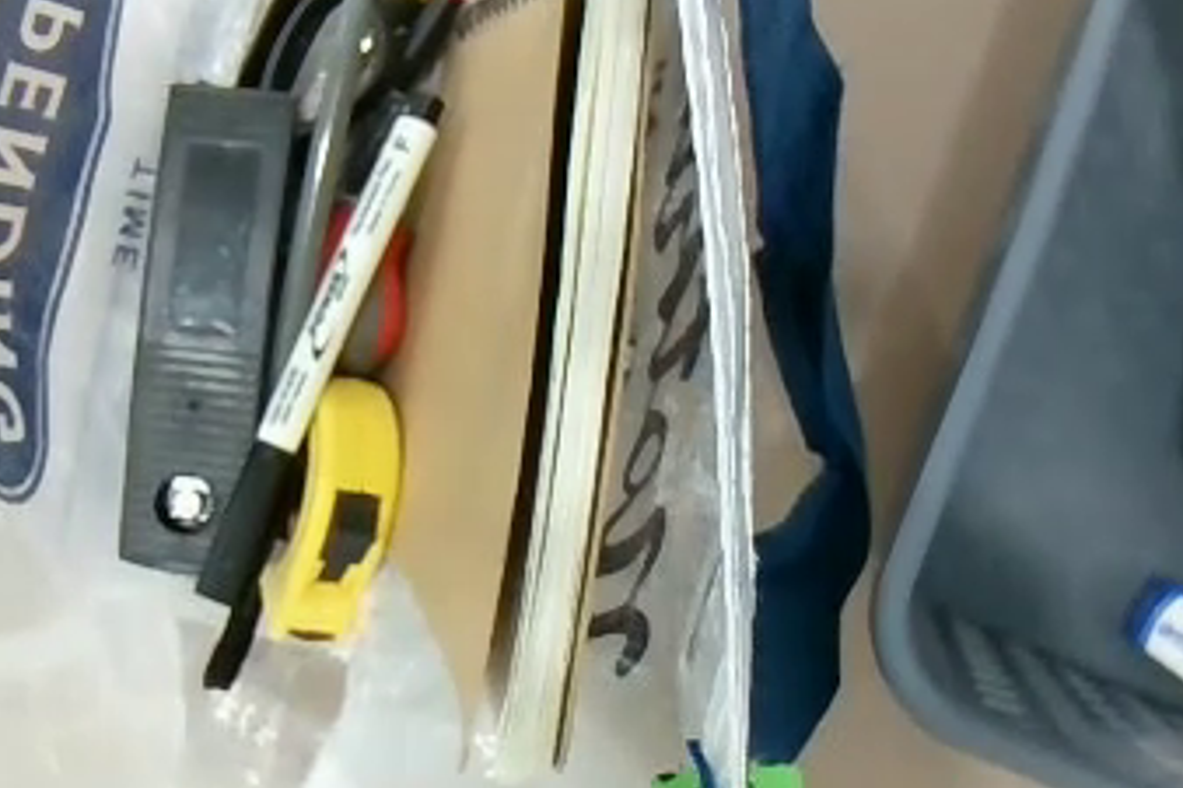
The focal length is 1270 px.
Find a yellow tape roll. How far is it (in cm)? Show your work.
Location: (351, 502)
Endpoints: (307, 637), (376, 388)
Size in pixels = √((376 - 307)² + (637 - 388)²) = 258 px
Real size ≈ 6.4 cm
Distance = focal length · real size / size in pixels = 1270 · 6.4 / 258 = 31.5 cm
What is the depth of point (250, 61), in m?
0.314
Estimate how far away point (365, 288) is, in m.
0.303
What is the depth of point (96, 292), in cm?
30.6
